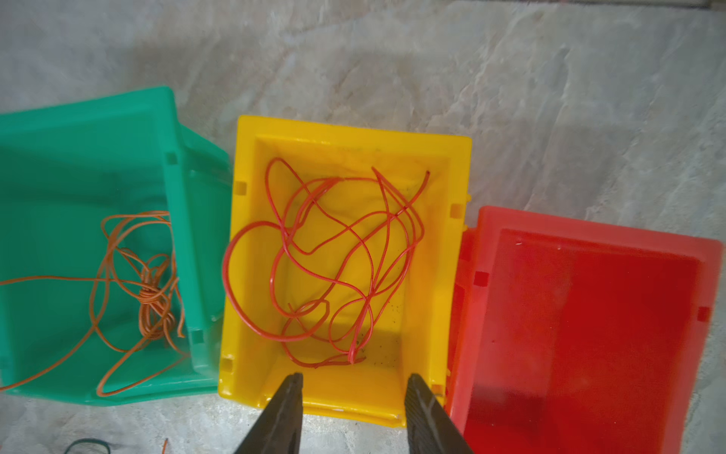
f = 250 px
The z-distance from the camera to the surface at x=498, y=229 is 0.129m.
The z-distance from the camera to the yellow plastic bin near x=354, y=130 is 0.130m.
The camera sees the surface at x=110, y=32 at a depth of 0.211m.
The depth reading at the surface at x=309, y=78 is 0.205m.
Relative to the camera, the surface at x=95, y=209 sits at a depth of 0.196m.
